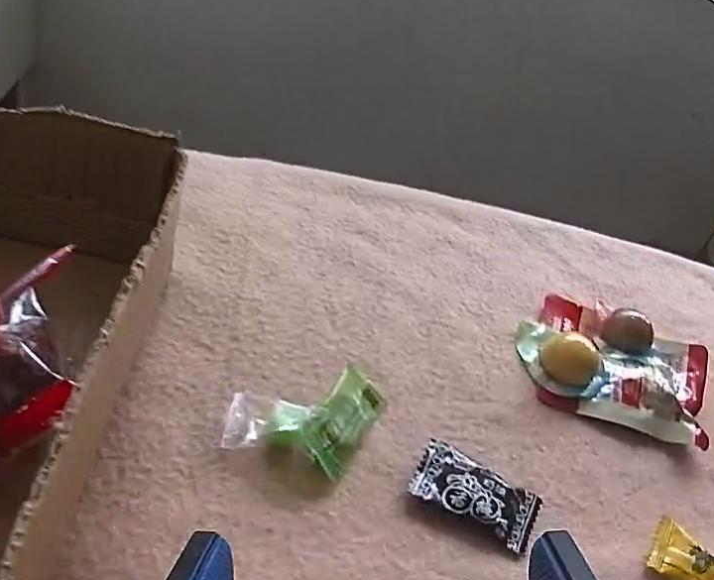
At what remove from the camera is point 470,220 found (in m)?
0.363

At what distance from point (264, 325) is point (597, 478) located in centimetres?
15.9

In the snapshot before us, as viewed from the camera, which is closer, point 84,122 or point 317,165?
point 84,122

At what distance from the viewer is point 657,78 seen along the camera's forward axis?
77.2 centimetres

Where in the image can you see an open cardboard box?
(156, 282)

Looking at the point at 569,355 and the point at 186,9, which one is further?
the point at 186,9

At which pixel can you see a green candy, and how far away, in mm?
(324,420), 212 mm

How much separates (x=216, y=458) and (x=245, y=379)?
0.038m

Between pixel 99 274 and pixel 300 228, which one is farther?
pixel 300 228

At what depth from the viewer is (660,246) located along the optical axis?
998mm

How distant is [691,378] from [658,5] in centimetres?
64.0

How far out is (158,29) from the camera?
0.673m

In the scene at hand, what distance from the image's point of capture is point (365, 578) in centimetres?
18.1

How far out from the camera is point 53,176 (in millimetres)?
236

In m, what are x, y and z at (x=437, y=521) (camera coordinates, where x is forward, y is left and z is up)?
(0.206, -0.029, -0.082)

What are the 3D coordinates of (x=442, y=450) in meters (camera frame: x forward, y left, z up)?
(0.224, -0.033, -0.061)

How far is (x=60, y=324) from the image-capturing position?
220 millimetres

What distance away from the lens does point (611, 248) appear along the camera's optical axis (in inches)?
15.54

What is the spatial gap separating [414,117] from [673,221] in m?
0.508

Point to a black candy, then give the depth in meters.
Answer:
[473,500], 0.208 meters
